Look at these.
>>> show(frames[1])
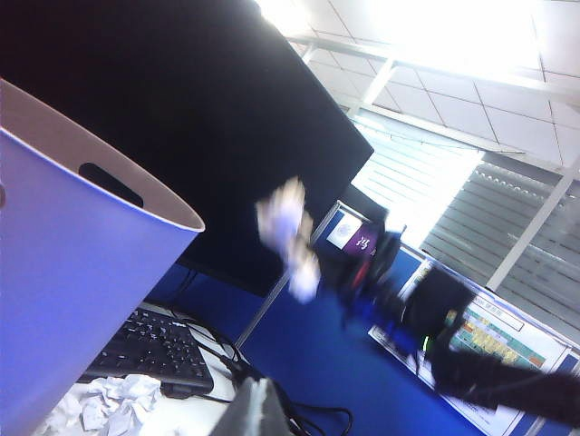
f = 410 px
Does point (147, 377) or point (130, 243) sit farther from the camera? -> Point (147, 377).
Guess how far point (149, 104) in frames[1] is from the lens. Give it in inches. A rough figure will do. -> 19 in.
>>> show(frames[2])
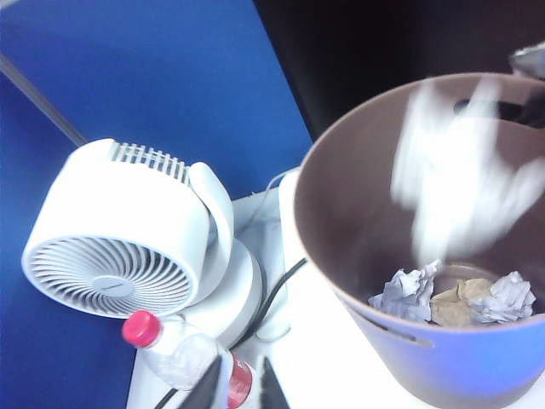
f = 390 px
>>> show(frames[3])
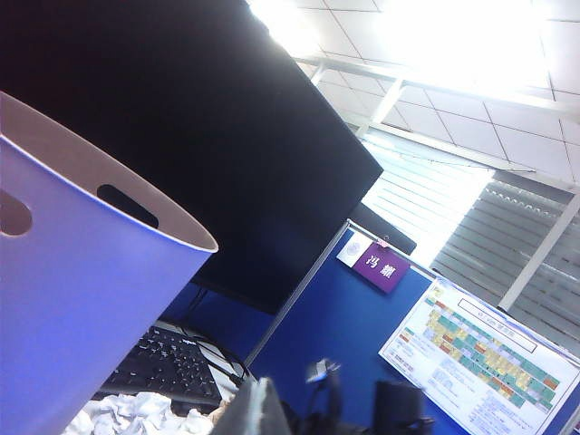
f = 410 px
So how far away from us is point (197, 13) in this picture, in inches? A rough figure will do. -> 18 in.
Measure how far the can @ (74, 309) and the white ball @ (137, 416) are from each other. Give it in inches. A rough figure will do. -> 14 in.
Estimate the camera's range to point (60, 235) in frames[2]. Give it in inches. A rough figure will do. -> 16 in.
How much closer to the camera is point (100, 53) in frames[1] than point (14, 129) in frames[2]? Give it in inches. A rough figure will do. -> 3 in.
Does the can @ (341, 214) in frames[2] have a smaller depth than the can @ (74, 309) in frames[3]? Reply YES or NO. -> NO.
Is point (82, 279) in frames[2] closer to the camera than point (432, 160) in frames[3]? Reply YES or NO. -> YES.
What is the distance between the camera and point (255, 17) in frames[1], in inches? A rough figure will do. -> 20 in.
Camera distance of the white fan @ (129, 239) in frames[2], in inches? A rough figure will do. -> 16 in.
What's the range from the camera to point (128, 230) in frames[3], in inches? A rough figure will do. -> 8 in.
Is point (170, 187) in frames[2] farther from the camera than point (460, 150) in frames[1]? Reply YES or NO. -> NO.
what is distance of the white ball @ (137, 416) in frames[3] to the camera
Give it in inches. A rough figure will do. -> 20 in.
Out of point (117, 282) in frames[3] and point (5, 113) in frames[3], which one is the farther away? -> Point (5, 113) in frames[3].
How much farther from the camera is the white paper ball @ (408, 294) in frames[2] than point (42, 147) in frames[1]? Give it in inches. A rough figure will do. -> 2 in.
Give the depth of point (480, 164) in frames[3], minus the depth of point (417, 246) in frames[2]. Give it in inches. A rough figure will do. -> 74 in.
